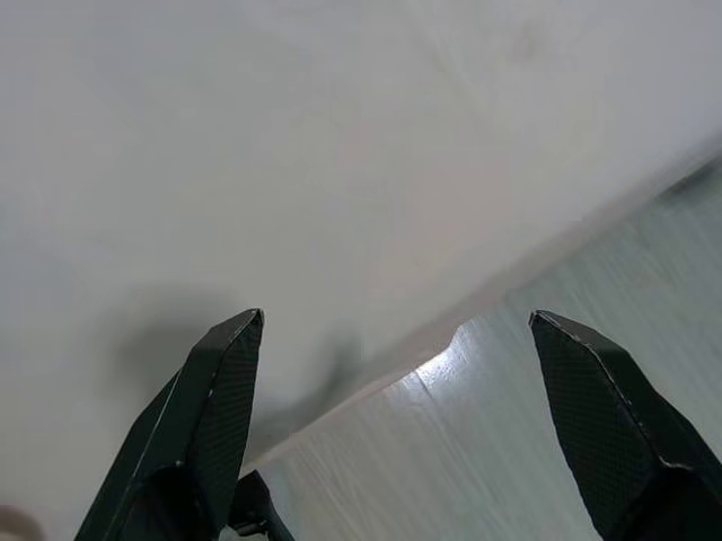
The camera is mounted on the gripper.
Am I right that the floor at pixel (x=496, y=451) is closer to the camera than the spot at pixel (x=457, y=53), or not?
No
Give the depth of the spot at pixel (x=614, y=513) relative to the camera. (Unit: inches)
About 2.9 inches from the camera.
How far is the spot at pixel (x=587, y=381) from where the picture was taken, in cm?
8.3 centimeters, roughly.
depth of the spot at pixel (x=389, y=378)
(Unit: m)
Around 0.238 meters.
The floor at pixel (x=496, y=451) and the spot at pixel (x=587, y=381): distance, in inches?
The distance is about 27.5 inches.
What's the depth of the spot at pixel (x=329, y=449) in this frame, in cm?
Maybe 67.5 centimeters.
